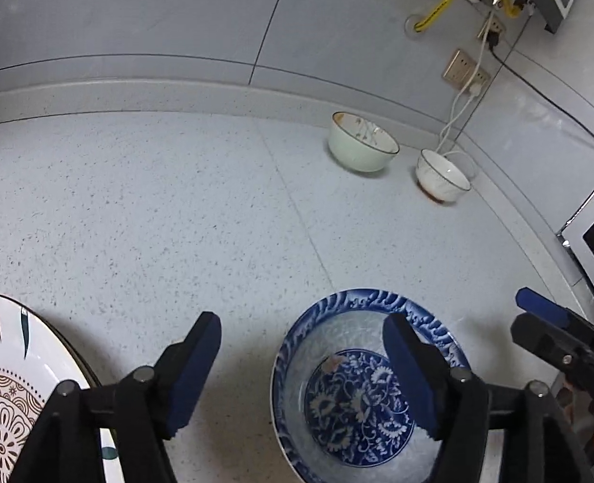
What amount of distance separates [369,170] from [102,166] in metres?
0.38

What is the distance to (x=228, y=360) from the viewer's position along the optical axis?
8.18 inches

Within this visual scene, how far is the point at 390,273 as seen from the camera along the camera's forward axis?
1.068ft

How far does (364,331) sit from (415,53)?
1.587ft

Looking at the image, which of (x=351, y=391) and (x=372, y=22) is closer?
(x=351, y=391)

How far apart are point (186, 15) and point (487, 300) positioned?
571 millimetres

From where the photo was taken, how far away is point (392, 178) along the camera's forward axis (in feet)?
1.57

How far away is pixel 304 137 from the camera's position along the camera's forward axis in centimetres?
46.8

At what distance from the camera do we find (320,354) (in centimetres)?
20.8

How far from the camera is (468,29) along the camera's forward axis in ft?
1.27

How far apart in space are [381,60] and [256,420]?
525 mm

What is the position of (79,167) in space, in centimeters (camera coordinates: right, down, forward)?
(-26.3, -8.8, 27.2)

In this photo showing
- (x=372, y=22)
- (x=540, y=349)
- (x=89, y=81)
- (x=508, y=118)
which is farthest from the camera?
(x=508, y=118)

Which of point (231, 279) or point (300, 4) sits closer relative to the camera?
point (231, 279)

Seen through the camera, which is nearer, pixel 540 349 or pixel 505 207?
pixel 540 349

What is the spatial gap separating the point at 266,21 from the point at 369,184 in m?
0.29

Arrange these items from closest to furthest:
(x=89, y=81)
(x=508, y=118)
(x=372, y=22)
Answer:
(x=89, y=81)
(x=372, y=22)
(x=508, y=118)

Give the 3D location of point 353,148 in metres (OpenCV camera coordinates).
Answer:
(0.082, -0.136, 0.406)

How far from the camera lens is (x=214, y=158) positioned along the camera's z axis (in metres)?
0.36

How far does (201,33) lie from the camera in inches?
11.85

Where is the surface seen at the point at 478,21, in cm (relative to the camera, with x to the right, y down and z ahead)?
(35.9, -43.7, 36.8)

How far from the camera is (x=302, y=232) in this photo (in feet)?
1.06

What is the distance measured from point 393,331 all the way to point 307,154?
369mm
